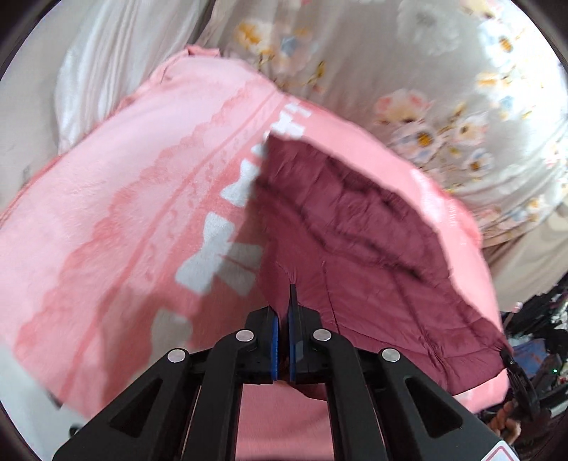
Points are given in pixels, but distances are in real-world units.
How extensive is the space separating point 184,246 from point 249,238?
88 mm

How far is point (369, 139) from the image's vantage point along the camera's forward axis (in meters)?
0.701

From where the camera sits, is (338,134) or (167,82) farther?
(338,134)

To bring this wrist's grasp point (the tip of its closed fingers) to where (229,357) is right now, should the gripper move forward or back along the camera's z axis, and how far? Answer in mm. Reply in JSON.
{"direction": "back", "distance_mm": 67}

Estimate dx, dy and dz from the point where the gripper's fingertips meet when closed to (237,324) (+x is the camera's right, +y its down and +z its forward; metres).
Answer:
(-0.052, 0.062, 0.098)

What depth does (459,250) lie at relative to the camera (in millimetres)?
628

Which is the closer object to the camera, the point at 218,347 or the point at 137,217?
the point at 218,347

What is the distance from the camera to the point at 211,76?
44.3cm

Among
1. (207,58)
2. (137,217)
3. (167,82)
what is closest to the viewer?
(137,217)

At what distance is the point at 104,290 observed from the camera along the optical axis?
0.177 meters

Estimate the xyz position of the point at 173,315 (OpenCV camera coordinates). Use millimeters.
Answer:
(-119, 83, 203)

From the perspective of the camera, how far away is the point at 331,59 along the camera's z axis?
1.682 feet

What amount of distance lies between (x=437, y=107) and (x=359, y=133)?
0.322 meters

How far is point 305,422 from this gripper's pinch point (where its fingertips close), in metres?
0.187

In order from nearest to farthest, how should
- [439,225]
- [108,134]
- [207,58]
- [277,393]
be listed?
[277,393], [108,134], [207,58], [439,225]

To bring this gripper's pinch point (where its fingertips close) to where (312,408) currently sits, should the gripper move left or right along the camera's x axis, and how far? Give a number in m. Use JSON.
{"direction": "right", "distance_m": 0.033}

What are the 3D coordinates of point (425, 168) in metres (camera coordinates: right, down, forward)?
(0.616, -0.302, 0.784)

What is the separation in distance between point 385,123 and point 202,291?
794 mm

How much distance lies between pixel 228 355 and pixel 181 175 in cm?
31.4

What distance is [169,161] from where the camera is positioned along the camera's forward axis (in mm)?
314

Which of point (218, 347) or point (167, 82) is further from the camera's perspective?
point (167, 82)

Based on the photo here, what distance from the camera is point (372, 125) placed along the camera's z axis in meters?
0.694

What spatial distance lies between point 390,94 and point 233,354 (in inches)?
31.28

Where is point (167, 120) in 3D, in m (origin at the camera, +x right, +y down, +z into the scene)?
(-0.244, -0.244, 0.363)

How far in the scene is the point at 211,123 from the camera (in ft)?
1.367

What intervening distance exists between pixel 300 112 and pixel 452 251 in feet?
2.220

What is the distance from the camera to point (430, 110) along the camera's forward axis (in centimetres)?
54.7
